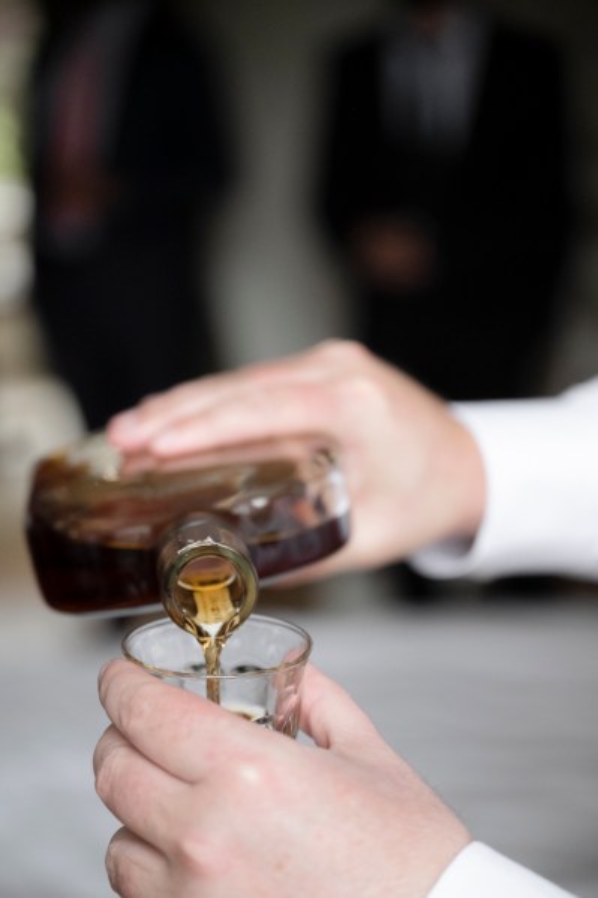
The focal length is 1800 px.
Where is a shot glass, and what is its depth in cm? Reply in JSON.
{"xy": [242, 666], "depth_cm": 48.0}
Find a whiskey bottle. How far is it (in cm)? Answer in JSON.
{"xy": [179, 523], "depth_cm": 54.3}
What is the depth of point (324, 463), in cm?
58.9
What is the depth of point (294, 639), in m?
0.464
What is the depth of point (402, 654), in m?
0.698
